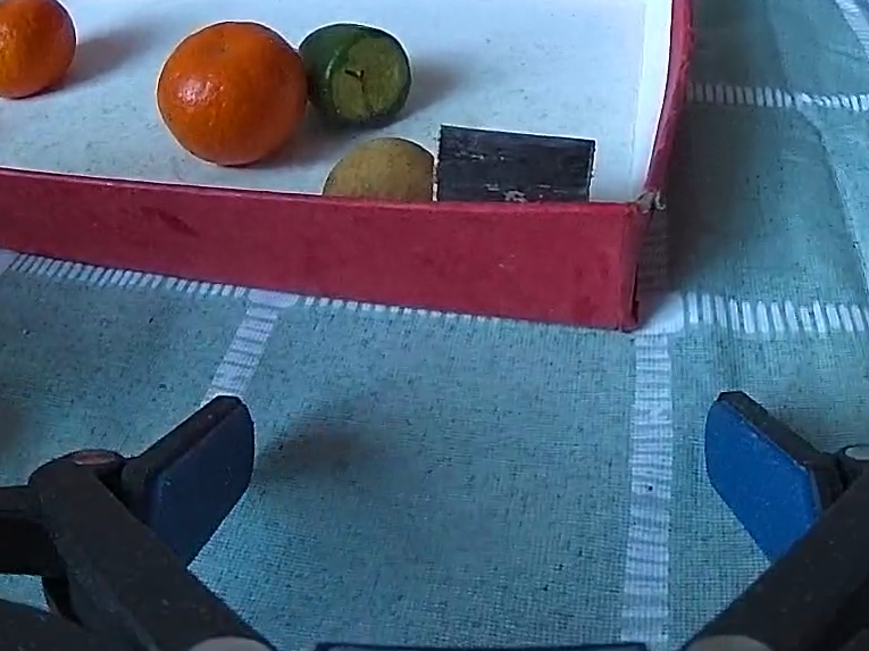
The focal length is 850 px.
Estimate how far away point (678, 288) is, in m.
0.199
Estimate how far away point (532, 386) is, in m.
0.177
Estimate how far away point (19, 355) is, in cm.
18.7
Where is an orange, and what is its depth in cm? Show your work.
Location: (234, 82)
Endpoints: (181, 144), (285, 40)
Span in pixels = sqrt((285 - 181)**2 + (144 - 40)**2) = 147 px
Real span ~ 4.3 cm
Depth = focal length * real span / span in pixels = 850 * 4.3 / 147 = 24.9 cm
